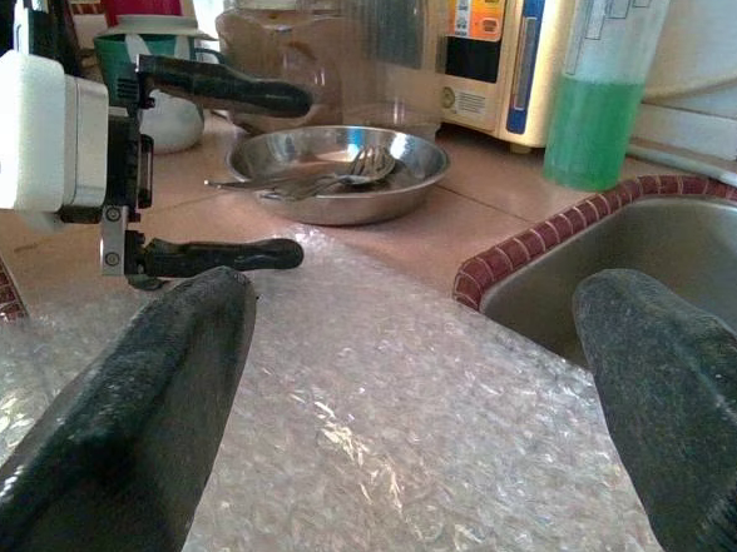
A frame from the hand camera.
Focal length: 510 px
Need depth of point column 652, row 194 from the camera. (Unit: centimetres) Its depth is about 42 cm.
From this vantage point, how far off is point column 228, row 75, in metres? Somewhere near 0.24 m.
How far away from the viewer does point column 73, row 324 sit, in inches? Looks like 9 in.
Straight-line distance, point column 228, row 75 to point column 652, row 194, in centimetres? Somewhere around 36 cm.
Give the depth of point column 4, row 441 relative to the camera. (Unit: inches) About 7 in.
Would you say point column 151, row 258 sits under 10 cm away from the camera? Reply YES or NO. NO
